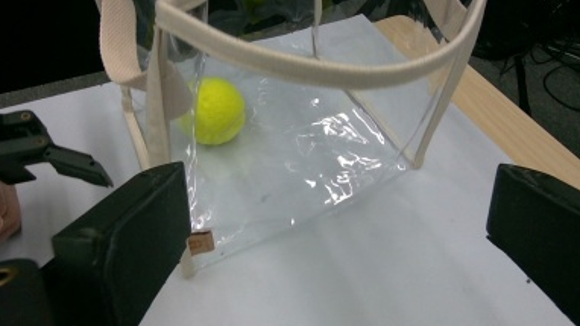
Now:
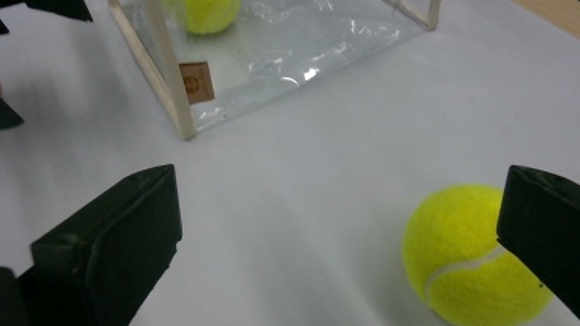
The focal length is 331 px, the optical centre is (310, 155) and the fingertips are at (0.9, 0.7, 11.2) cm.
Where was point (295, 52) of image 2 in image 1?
[292, 182]
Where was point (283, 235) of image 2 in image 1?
out of view
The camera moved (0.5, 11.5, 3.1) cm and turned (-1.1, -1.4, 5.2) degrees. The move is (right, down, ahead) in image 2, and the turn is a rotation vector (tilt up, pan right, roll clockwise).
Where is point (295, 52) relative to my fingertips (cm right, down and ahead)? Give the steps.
Match in image 1: (292, 182)
Lens distortion: small
Without the rotation = (292, 182) rotated by (1.1, 1.4, -5.2) degrees = (302, 177)
Disparity in y = 177 − 52 = 125 px
Pixels from centre = 177 − 155 = 22 px
Depth = (focal length × move down − pixels from centre × move ahead) / disparity = (331 × 11.5 − 22 × 3.1) / 125 = (3806.5 − 68.2) / 125 = 3738.3 / 125 = 29.9 cm
Right of the camera = (x − centre x) × depth / focal length = (295 − 310) × 29.9 / 331 = -1.4 cm
Down from the camera = (y − centre y) × depth / focal length = (52 − 155) × 29.9 / 331 = -9.3 cm
From the fingertips = (right, down, depth) − fingertips = (-1.4, -9.3, 29.9) − (0.9, 0.7, 11.2) = (-2.3, -10.0, 18.7) cm
Between the fingers? no
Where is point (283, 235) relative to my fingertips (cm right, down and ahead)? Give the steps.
Match in image 1: out of view, so can't triangulate
Depth by eye ≈ 20.1 cm
Right of the camera = (x − centre x) × depth / focal length = (283 − 310) × 20.1 / 331 = -1.6 cm
Down from the camera = (y − centre y) × depth / focal length = (235 − 155) × 20.1 / 331 = 4.9 cm
From the fingertips = (right, down, depth) − fingertips = (-1.6, 4.9, 20.1) − (0.9, 0.7, 11.2) = (-2.5, 4.2, 8.9) cm
Between the fingers? no
